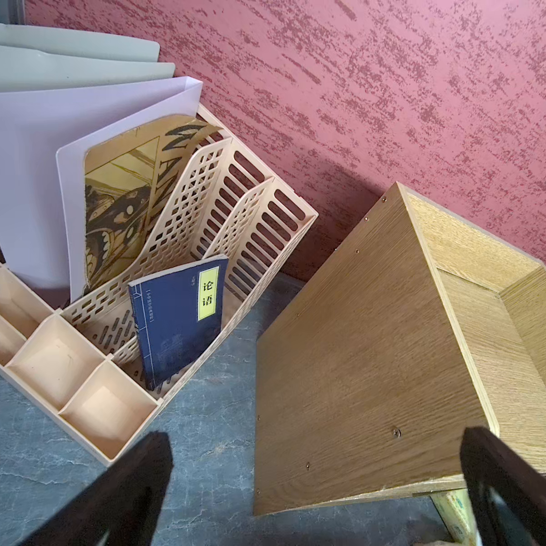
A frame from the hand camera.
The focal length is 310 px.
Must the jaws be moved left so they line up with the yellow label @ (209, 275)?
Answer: yes
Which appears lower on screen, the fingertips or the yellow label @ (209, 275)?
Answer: In the photo, the fingertips appear lower than the yellow label @ (209, 275).
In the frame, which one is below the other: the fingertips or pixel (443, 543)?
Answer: Pixel (443, 543) appears below the fingertips in the frame.
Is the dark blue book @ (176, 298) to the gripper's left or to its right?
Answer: Horizontally, the dark blue book @ (176, 298) is offset from the gripper to the left.
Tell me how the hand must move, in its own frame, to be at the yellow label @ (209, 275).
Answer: The TCP reaches the yellow label @ (209, 275) after a tool-frame translation of 15.5 cm left, 11.9 cm down and 33.1 cm forward.
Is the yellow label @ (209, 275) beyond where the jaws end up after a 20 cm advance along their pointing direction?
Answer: yes
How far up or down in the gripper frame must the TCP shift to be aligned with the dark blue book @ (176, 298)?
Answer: The TCP, moving up or down in gripper coordinates to center on the dark blue book @ (176, 298), needs to go 13.5 cm down.
